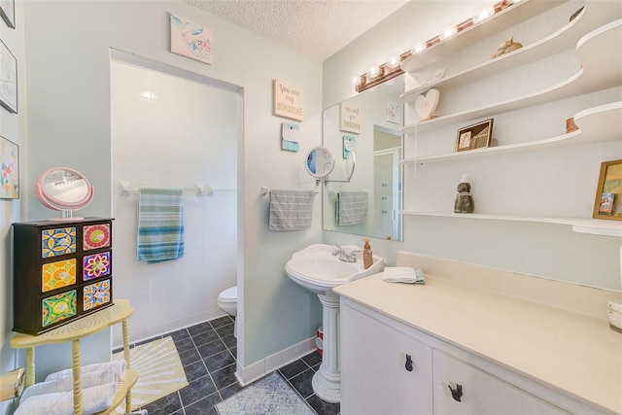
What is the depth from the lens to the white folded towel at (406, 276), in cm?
125.2
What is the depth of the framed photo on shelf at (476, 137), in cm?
114.1
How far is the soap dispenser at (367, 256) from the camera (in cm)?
152.1
